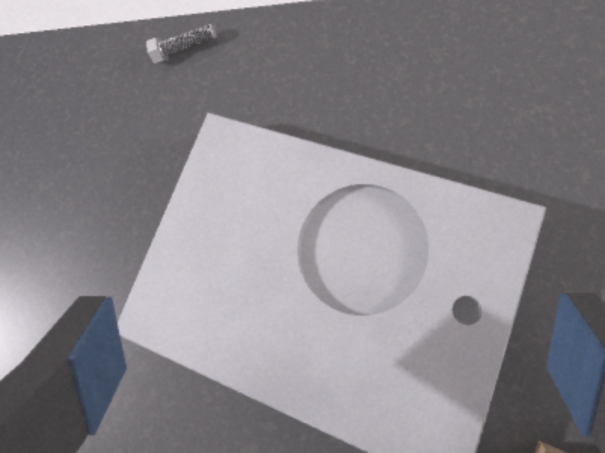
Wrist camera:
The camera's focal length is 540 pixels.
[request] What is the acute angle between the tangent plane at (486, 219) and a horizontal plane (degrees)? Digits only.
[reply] 0
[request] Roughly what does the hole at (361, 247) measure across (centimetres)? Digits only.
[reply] 4
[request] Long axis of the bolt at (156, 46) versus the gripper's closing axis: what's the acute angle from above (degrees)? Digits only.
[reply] 12
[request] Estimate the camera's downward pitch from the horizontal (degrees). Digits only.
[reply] 71
